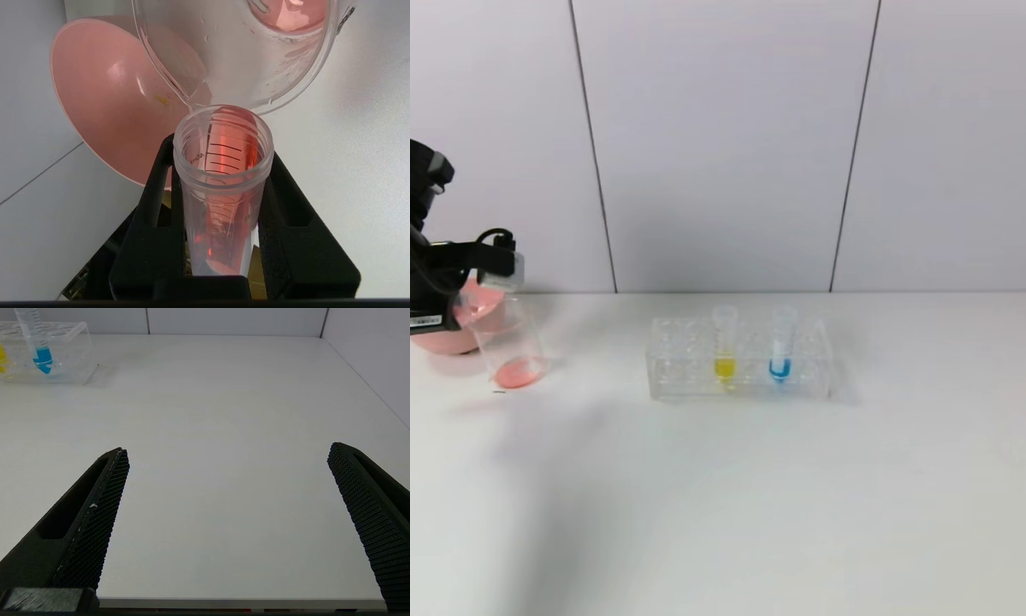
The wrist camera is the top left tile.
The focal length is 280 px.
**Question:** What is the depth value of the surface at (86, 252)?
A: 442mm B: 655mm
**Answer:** B

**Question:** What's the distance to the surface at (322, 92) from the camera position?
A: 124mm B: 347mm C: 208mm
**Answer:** C

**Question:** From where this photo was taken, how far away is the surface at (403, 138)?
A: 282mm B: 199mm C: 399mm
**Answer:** B

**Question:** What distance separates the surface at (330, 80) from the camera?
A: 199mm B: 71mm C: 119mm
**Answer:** A

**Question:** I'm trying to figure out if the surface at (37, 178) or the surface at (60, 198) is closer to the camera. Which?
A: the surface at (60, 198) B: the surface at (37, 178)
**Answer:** B

